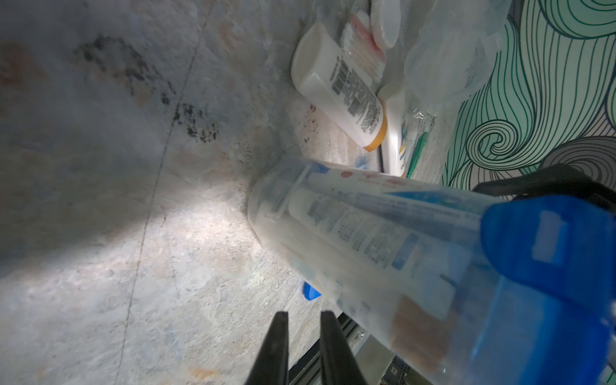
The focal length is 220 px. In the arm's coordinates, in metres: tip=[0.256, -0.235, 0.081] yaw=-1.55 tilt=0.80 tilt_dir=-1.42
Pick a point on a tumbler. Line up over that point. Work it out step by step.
Tumbler: pixel (350, 232)
Spot straight below the gripper: (223, 247)
Offset right in the image ~ 0.021 m
Offset up in the image ~ 0.035 m
Image right, in the arm's axes = (cos(yaw), sin(yaw)) = (cos(-1.55), sin(-1.55)) = (0.021, -1.000)
Image up, in the arm's axes = (-sin(yaw), cos(yaw)) = (1.000, 0.021)
Move = offset right * image right + offset up * image up = 0.021 * (0.021, -1.000) + 0.035 * (1.000, 0.021) = (0.035, -0.020) m
Goal = tip + move = (0.256, -0.235) + (0.035, -0.020) = (0.291, -0.255) m
Distance to move = sqrt(0.035**2 + (-0.020)**2) = 0.040 m
Lined up already (within 0.02 m)? 0.040 >= 0.02, so no
